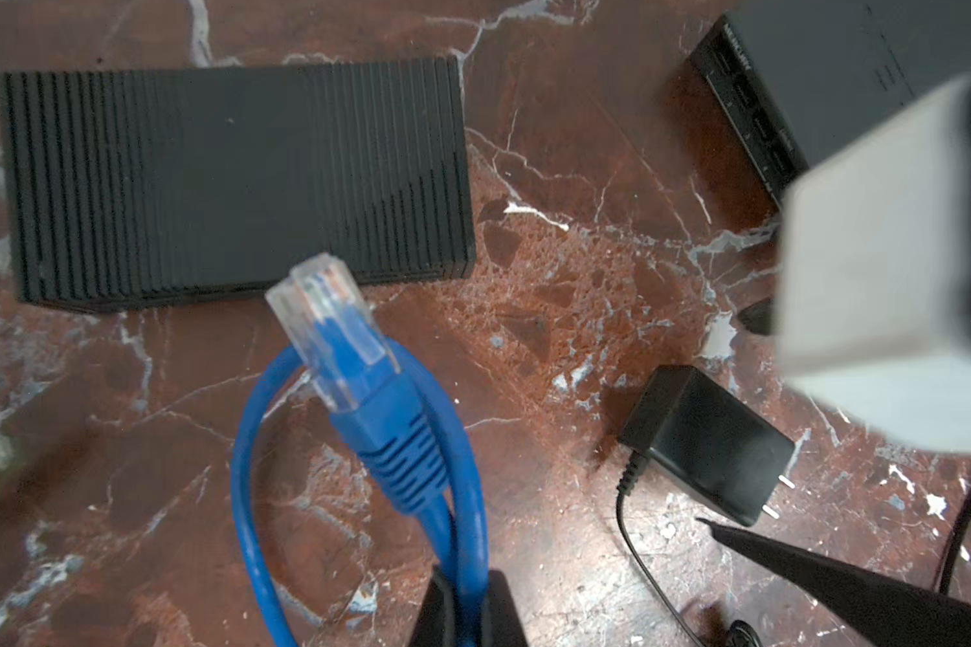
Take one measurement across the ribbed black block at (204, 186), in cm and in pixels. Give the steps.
True size ≈ 13.8 cm
Edge pixels: (8, 193), (467, 178)
Apparent size = √((467 - 8)² + (193 - 178)²) = 459 px
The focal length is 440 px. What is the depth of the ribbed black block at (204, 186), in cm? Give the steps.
Depth = focal length · true size / apparent size = 440 · 13.8 / 459 = 13.2 cm
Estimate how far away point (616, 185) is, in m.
0.181
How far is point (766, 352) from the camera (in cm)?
18.7
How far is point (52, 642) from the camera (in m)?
0.152
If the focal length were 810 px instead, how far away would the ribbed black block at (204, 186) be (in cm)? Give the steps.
Depth = focal length · true size / apparent size = 810 · 13.8 / 459 = 24.4 cm
